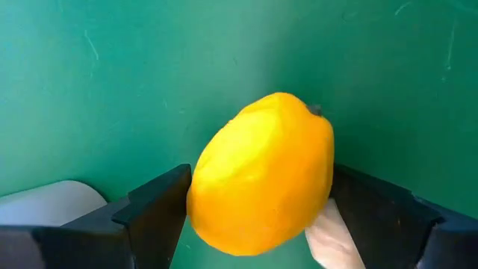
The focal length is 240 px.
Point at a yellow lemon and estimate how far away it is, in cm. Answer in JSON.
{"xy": [258, 194], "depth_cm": 8.2}
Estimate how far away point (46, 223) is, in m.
0.10
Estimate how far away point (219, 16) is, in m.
0.11
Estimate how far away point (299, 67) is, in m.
0.11
